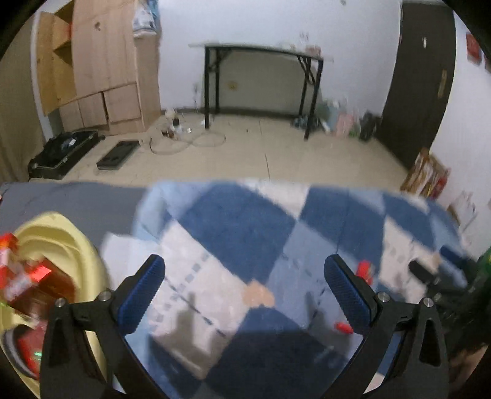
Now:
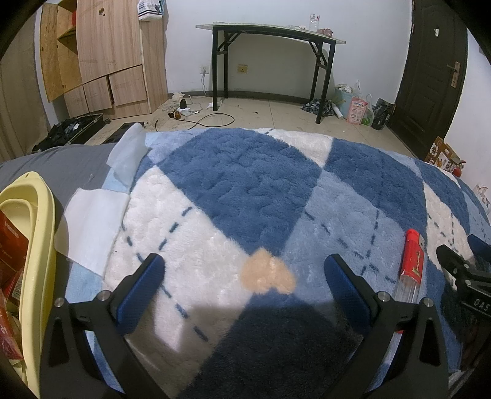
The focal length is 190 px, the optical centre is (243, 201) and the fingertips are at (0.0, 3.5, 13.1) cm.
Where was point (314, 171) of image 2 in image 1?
[290, 223]
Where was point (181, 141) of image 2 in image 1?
[193, 199]
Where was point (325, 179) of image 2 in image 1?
[299, 228]
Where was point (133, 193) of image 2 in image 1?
[162, 242]
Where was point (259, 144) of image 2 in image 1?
[251, 202]
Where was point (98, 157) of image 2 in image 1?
[116, 199]
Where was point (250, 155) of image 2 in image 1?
[245, 212]
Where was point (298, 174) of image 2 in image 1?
[279, 226]
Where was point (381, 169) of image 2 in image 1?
[346, 212]
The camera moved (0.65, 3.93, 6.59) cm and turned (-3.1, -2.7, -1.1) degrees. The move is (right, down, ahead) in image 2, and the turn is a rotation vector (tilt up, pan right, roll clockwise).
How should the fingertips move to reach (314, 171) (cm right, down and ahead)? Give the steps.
Match in image 1: (290, 223)
Lens distortion: small
Without the rotation = (290, 223) rotated by (3.1, 2.7, 1.1) degrees = (299, 214)
Disparity in y = 214 − 171 = 43 px
Pixels from centre = 214 − 201 = 13 px
Depth = (focal length × move down − pixels from centre × move ahead) ÷ disparity = (190 × 3.93 − 13 × 6.59) ÷ 43 = (746.7 − 85.67) ÷ 43 = 661.03 ÷ 43 = 15.4 cm
Right of the camera ≈ 6.1 cm
Down from the camera ≈ -2.6 cm
Offset = (right, down, depth) − fingertips = (6.1, -2.6, 15.4) − (0.0, 3.5, 13.1) = (6.1, -6.1, 2.3) cm
Between the fingers? no
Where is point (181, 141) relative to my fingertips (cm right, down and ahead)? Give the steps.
Match in image 1: (193, 199)
Lens distortion: too large to triangulate
Depth ≈ 17.7 cm
Right of the camera ≈ -6.2 cm
Down from the camera ≈ -6.1 cm
Offset = (right, down, depth) − fingertips = (-6.2, -6.1, 17.7) − (0.0, 3.5, 13.1) = (-6.2, -9.6, 4.6) cm
Between the fingers? no
